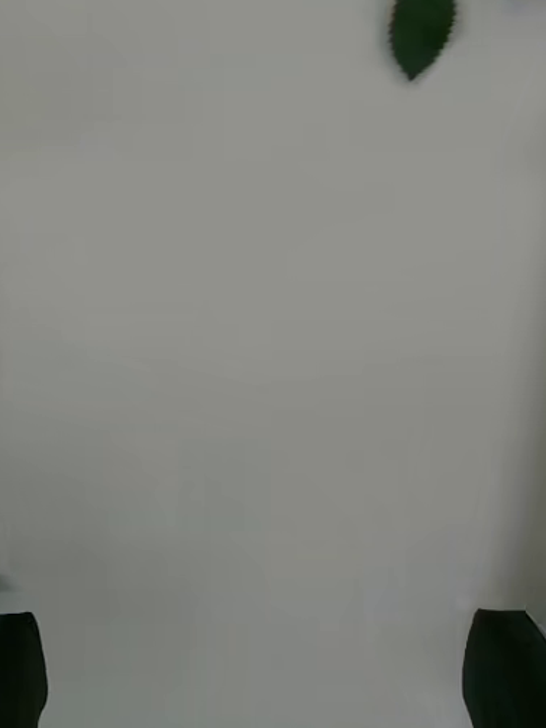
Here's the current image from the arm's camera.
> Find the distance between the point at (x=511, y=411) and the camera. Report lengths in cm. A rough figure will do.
29 cm
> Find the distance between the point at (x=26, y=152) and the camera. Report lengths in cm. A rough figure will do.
30 cm
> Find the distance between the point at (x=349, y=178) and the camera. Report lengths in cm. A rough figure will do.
28 cm
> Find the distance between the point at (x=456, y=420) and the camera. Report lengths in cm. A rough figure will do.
29 cm
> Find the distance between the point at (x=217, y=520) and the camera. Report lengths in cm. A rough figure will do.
32 cm
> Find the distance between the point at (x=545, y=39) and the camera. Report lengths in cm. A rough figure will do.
25 cm
